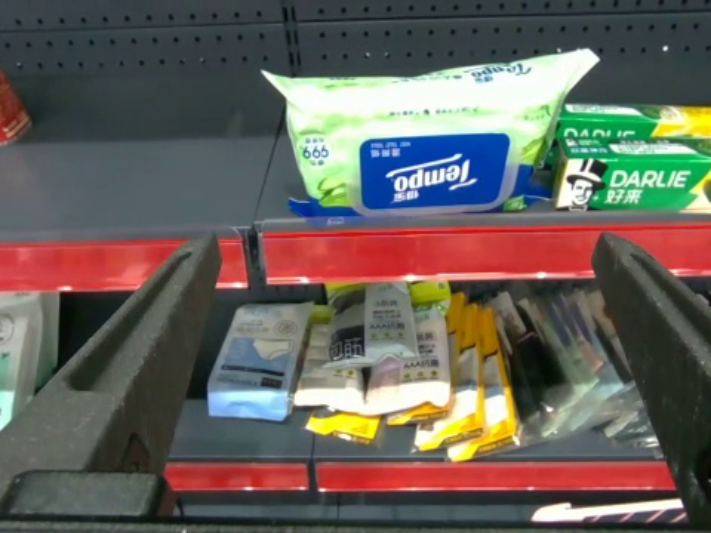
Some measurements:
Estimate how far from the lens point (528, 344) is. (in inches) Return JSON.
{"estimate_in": 29.2}

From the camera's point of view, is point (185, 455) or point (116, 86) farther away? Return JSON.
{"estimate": "point (185, 455)"}

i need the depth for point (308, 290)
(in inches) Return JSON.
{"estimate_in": 33.3}

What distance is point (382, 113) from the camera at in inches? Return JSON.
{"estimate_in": 11.2}

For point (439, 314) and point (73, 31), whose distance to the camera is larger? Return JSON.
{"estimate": "point (439, 314)"}

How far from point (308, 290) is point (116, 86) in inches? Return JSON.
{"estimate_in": 16.6}

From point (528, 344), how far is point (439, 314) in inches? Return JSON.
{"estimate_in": 5.6}

